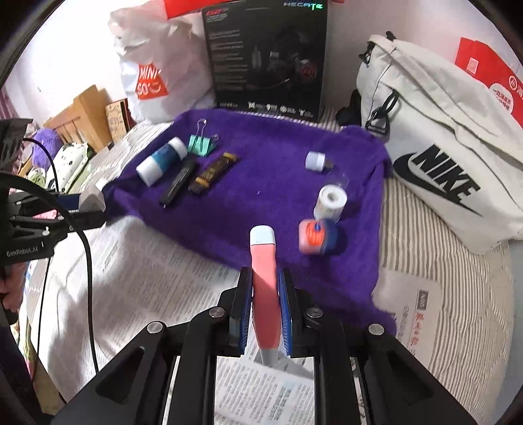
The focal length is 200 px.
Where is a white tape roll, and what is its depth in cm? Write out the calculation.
Location: (333, 198)
Opposite edges: (317, 199), (343, 208)
Size in pixels = √((343 − 317)² + (208 − 199)²) = 28 px
Actual size ≈ 2.7 cm
Distance from the camera = focal length × actual size ÷ size in pixels = 200 × 2.7 ÷ 28 = 19.3 cm
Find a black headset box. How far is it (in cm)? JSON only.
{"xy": [247, 77], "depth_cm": 28.8}
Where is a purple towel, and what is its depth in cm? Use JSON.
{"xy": [269, 188], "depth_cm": 23.8}
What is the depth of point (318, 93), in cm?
27.4
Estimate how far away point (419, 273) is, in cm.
17.2
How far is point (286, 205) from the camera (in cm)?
22.3
